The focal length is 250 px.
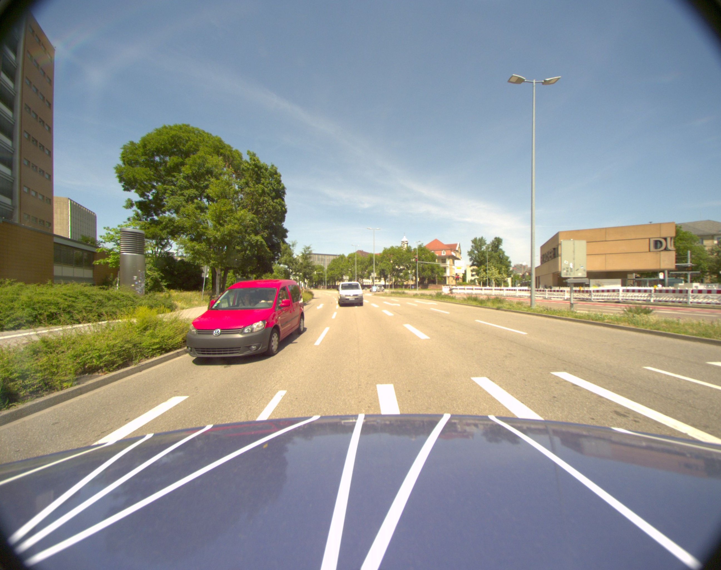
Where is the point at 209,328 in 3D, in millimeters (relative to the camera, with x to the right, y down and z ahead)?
(-3071, 824, 5111)

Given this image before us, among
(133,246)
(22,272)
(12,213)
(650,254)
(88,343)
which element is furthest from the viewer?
(12,213)

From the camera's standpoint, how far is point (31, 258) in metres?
15.5

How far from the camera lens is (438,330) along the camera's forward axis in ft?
30.0

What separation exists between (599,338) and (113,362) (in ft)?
37.8

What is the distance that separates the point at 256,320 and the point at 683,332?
1168 centimetres

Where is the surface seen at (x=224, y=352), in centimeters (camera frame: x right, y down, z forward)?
(-264, 124, 489)

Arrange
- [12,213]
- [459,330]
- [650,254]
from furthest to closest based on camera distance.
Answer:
[12,213] → [650,254] → [459,330]

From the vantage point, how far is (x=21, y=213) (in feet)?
106

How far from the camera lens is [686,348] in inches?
235

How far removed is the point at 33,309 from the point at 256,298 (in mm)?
8103

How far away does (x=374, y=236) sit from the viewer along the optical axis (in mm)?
47619

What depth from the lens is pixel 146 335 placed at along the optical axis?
5.92 metres

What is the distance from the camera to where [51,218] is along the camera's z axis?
125ft

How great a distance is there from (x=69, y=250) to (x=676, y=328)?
34151 mm

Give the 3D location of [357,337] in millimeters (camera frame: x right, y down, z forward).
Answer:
(-132, 1631, 8306)

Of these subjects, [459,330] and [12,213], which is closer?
[459,330]

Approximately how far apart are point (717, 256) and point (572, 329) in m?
114

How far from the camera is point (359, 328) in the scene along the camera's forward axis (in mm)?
10185

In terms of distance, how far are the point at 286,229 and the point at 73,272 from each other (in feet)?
59.7

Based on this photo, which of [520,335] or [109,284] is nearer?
[520,335]

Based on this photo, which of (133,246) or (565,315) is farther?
(133,246)

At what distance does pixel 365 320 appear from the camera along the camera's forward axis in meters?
12.2
